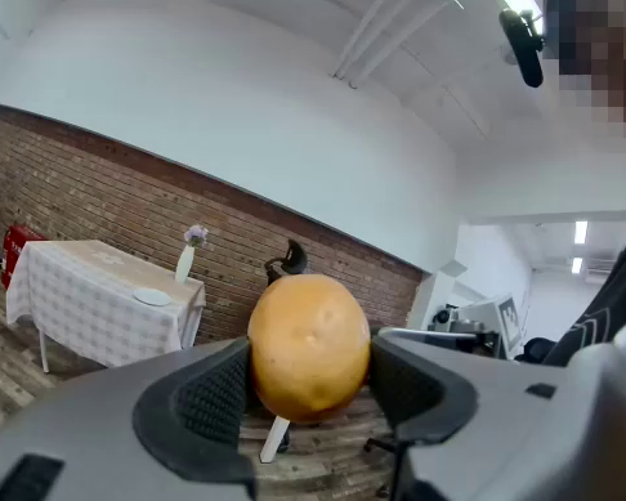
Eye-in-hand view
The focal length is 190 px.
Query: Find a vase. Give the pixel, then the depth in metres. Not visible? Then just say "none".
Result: (x=186, y=260), 0.98 metres
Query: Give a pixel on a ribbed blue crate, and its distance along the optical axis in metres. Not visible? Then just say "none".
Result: none
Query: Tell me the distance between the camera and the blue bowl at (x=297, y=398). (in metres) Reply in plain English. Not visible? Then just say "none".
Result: none
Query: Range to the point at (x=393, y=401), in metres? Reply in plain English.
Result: The camera is 0.07 metres from the point at (x=393, y=401).
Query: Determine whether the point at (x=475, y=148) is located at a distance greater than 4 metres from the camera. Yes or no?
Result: no
